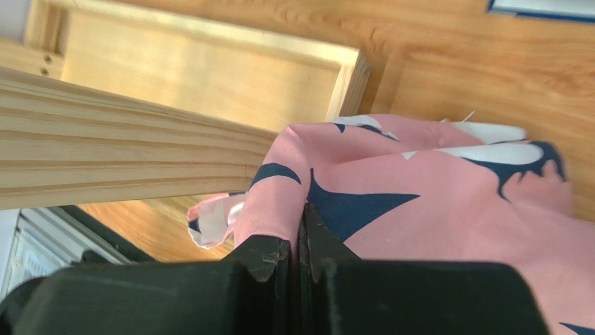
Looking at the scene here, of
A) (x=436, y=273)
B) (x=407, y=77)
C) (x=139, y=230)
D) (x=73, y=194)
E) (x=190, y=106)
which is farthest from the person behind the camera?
(x=139, y=230)

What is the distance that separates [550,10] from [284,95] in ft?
0.862

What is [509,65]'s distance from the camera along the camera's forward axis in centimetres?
29.6

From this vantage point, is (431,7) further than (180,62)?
No

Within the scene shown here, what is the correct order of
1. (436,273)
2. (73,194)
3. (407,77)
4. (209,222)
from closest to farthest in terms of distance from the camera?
(436,273), (73,194), (209,222), (407,77)

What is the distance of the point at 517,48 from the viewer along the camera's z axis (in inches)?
11.55

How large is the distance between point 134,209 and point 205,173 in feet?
1.211

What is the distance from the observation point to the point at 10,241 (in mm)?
645

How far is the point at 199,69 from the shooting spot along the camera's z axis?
1.455 ft

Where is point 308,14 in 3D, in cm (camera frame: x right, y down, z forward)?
(1.3, -17.8, 38.2)

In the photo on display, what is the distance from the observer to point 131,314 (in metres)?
0.031

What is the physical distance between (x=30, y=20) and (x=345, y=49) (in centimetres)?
55.0

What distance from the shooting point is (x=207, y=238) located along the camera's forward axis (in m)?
0.302

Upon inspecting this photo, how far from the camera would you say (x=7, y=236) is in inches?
25.06

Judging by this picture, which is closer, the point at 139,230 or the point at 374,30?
the point at 374,30

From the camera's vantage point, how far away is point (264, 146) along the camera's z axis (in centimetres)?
24.3

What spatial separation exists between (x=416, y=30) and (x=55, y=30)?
59.0cm

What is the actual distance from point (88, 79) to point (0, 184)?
1.717ft

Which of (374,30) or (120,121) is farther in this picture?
(374,30)

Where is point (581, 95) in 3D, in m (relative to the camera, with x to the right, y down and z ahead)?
(0.240, -0.061, 0.274)

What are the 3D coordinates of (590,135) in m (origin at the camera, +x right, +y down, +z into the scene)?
(0.246, -0.027, 0.271)

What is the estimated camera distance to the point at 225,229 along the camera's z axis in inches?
11.68

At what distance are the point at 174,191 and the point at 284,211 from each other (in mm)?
94
